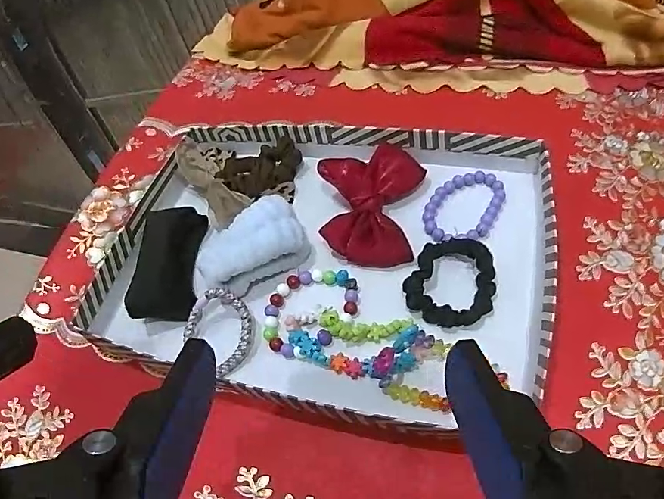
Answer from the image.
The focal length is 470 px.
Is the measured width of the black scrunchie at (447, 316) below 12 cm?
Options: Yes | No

Yes

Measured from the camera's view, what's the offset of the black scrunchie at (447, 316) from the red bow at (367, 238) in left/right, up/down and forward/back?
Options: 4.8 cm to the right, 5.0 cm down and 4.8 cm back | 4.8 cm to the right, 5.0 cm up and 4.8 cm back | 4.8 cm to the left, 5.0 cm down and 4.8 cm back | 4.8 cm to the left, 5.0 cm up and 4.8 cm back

4.8 cm to the right, 5.0 cm down and 4.8 cm back

